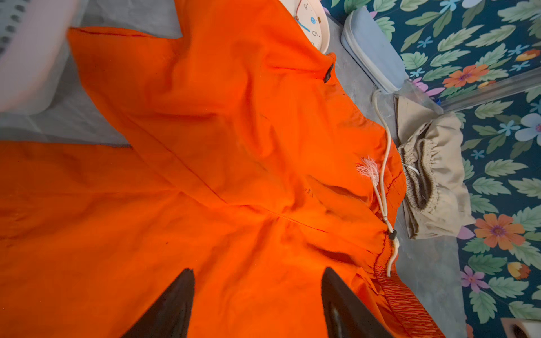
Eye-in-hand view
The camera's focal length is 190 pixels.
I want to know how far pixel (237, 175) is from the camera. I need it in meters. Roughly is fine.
Approx. 0.22 meters

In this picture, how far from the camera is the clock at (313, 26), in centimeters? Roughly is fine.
Approx. 30 centimeters

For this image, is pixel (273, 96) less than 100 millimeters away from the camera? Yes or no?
No

